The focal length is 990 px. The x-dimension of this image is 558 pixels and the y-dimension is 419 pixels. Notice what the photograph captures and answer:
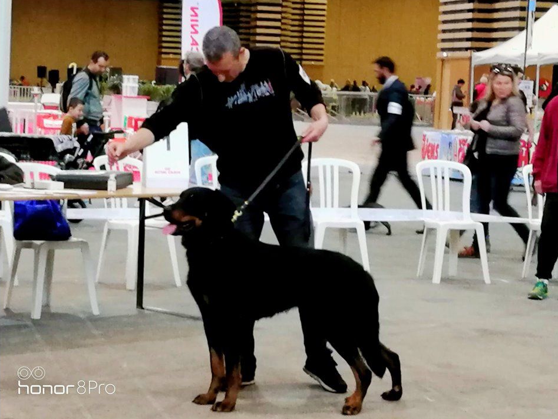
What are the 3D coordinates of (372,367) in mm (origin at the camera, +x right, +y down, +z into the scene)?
(381, 645, 4055)

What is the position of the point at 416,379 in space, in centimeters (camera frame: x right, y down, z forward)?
(63, 78, 456)

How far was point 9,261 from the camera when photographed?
601 cm

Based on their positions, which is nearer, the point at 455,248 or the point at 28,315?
the point at 28,315

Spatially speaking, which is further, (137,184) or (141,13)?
(141,13)

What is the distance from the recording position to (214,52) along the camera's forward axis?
410cm

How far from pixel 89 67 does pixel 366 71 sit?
1035 inches

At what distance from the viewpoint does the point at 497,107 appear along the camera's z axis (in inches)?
308

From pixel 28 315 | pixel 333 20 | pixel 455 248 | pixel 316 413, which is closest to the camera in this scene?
pixel 316 413

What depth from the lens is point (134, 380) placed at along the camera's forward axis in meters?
4.35

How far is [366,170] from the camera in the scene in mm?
16064

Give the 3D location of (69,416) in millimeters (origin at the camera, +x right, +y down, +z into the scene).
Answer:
(-805, 797, 3812)

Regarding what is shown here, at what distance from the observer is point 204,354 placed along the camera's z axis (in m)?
4.84

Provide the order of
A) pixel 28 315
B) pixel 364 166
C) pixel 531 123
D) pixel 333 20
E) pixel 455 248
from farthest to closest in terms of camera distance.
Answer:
pixel 333 20 → pixel 364 166 → pixel 531 123 → pixel 455 248 → pixel 28 315

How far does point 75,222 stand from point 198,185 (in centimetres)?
258

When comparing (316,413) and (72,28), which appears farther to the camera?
(72,28)

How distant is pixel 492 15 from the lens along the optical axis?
19.4 metres

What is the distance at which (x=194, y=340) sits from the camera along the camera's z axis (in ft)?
16.8

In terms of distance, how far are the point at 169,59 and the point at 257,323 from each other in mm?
31699

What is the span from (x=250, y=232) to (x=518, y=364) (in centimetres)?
157

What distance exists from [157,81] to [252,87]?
1511 centimetres

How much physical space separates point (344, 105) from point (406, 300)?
19.9 m

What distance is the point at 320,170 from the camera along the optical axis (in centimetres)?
694
